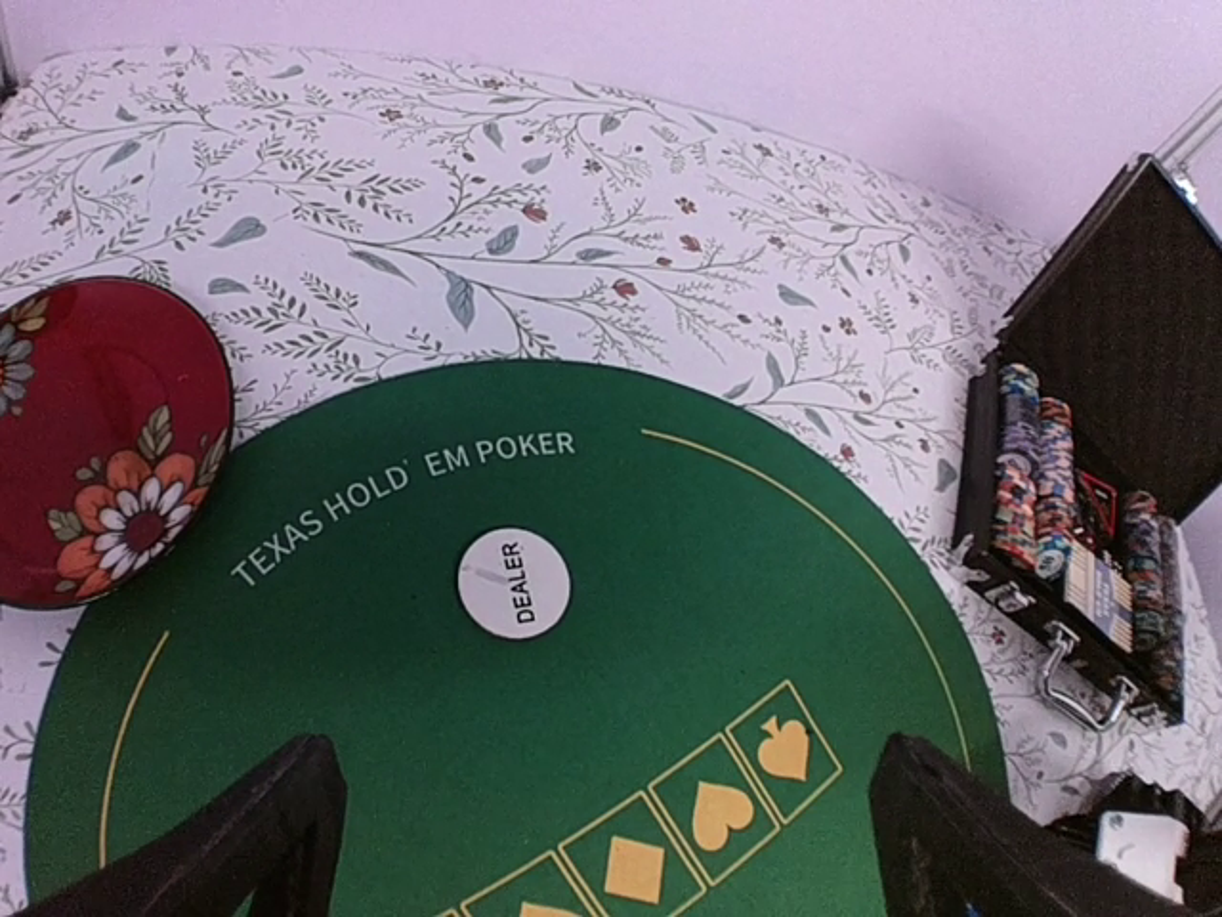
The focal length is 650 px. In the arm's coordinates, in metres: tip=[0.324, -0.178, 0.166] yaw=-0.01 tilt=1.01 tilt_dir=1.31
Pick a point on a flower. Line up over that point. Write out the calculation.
Flower: pixel (134, 514)
Going straight down, the gripper lands at: (461, 779)
Gap right in the image ≈ -0.145 m
Gap up in the image ≈ 0.083 m
Image right, in the arm's axes = (cos(yaw), sin(yaw)) = (cos(-0.01), sin(-0.01)) = (1.000, -0.010)
Image up, in the arm's axes = (-sin(yaw), cos(yaw)) = (0.010, 1.000)
Move = gap right × image right + gap up × image up = -0.145 × (1.000, -0.010) + 0.083 × (0.010, 1.000) = (-0.144, 0.084) m
Goal = tip + move = (0.324, -0.178) + (-0.144, 0.084) = (0.180, -0.094) m
Distance to move = √((-0.144)² + 0.084²) = 0.167 m
Already lined up (within 0.02 m)? 0.167 ≥ 0.02, so no
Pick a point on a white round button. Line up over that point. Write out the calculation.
White round button: pixel (516, 587)
Going straight down, the gripper lands at: (461, 779)
Gap right in the image ≈ 0.018 m
Gap up in the image ≈ 0.080 m
Image right, in the arm's axes = (cos(yaw), sin(yaw)) = (cos(-0.01), sin(-0.01)) = (1.000, -0.010)
Image up, in the arm's axes = (-sin(yaw), cos(yaw)) = (0.010, 1.000)
Move = gap right × image right + gap up × image up = 0.018 × (1.000, -0.010) + 0.080 × (0.010, 1.000) = (0.019, 0.080) m
Goal = tip + move = (0.324, -0.178) + (0.019, 0.080) = (0.343, -0.098) m
Distance to move = √(0.019² + 0.080²) = 0.082 m
Already lined up (within 0.02 m)? 0.082 ≥ 0.02, so no
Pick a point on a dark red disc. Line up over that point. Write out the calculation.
Dark red disc: pixel (117, 390)
Going straight down, the gripper lands at: (461, 779)
Gap right in the image ≈ -0.173 m
Gap up in the image ≈ 0.137 m
Image right, in the arm's axes = (cos(yaw), sin(yaw)) = (cos(-0.01), sin(-0.01)) = (1.000, -0.010)
Image up, in the arm's axes = (-sin(yaw), cos(yaw)) = (0.010, 1.000)
Move = gap right × image right + gap up × image up = -0.173 × (1.000, -0.010) + 0.137 × (0.010, 1.000) = (-0.172, 0.139) m
Goal = tip + move = (0.324, -0.178) + (-0.172, 0.139) = (0.152, -0.039) m
Distance to move = √((-0.172)² + 0.139²) = 0.221 m
Already lined up (within 0.02 m)? 0.221 ≥ 0.02, so no
